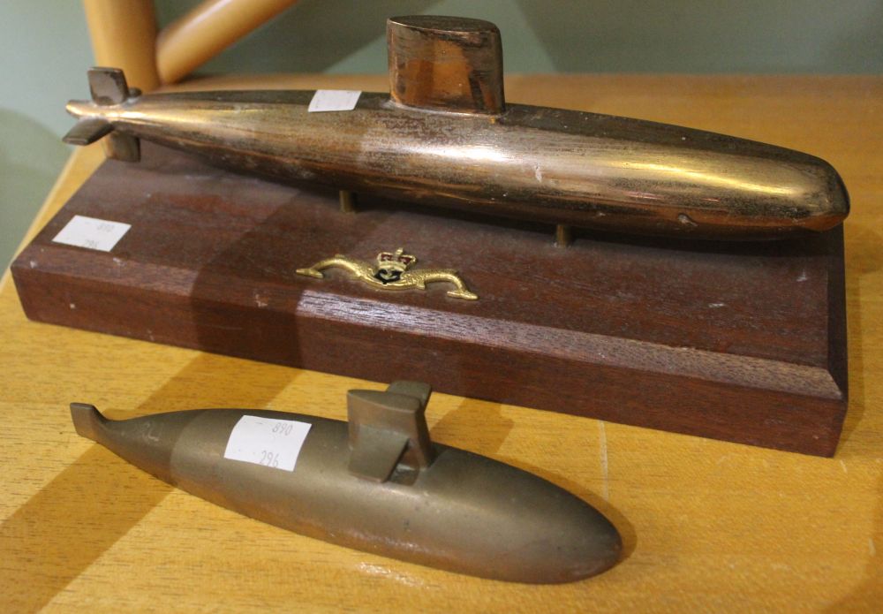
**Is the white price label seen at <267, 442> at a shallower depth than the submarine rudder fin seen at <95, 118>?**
yes

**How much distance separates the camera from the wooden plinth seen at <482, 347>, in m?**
roughly 0.473 meters

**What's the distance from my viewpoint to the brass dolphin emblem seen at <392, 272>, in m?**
roughly 0.493 meters

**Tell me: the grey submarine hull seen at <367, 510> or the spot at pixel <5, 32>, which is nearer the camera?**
the grey submarine hull seen at <367, 510>

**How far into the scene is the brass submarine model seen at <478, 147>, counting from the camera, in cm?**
roughly 48.3 centimeters

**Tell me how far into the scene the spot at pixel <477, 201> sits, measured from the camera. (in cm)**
roughly 49.2 centimeters

